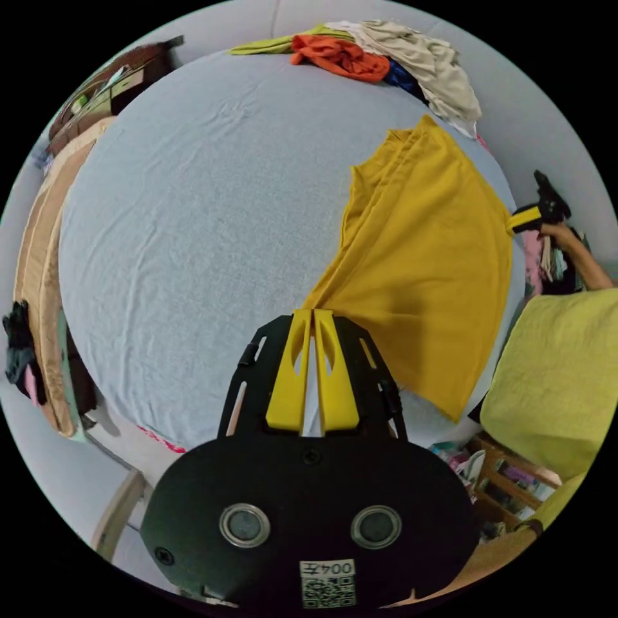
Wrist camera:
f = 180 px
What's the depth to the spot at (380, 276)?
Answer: 24.2 centimetres
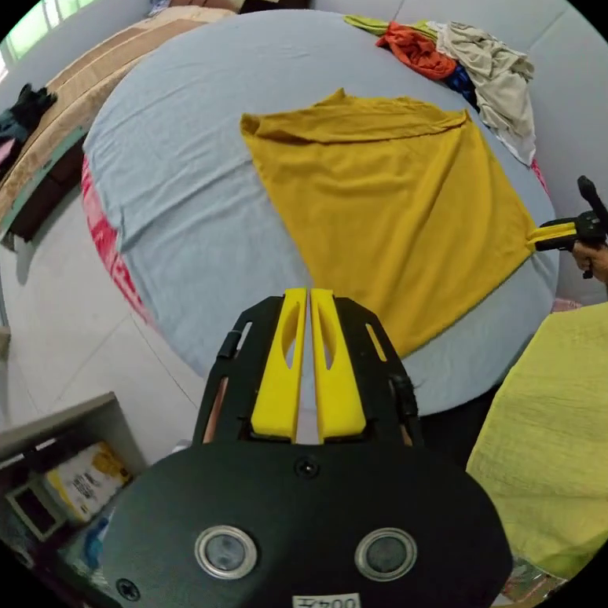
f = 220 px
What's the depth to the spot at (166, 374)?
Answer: 107.4 centimetres
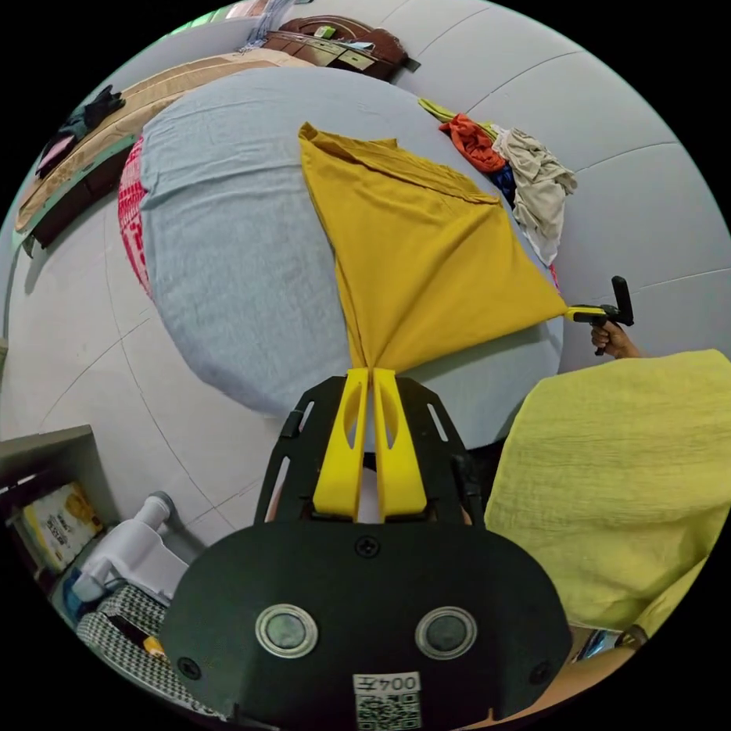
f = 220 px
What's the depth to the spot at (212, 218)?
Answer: 19.8 centimetres
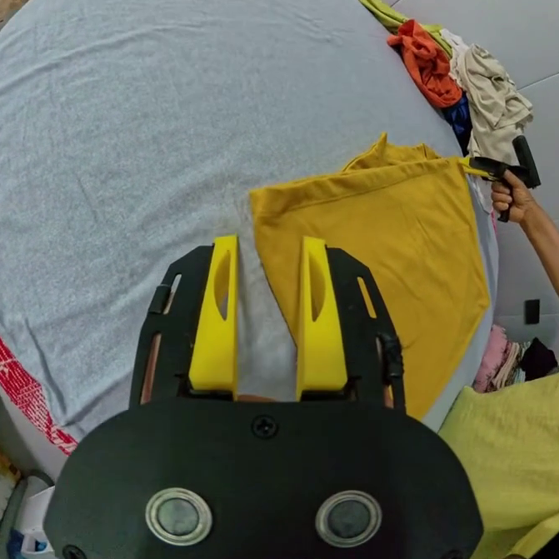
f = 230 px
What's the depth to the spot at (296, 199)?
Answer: 22.8 centimetres
